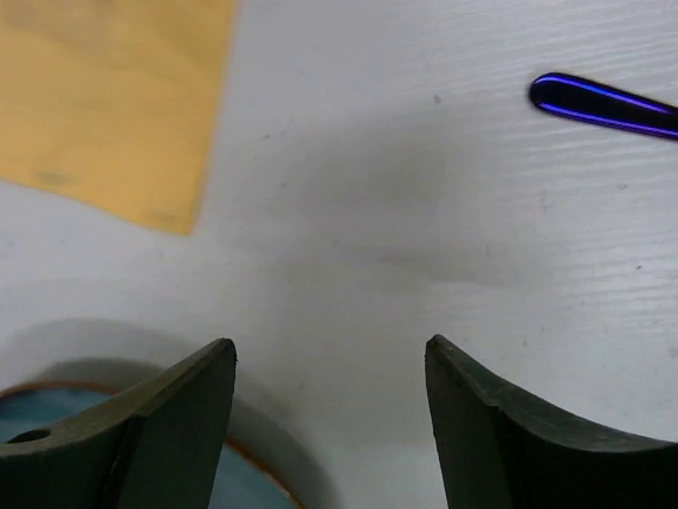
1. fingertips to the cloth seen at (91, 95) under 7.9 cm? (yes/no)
No.
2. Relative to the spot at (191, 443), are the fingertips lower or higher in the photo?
Higher.
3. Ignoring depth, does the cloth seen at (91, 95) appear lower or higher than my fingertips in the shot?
Higher.
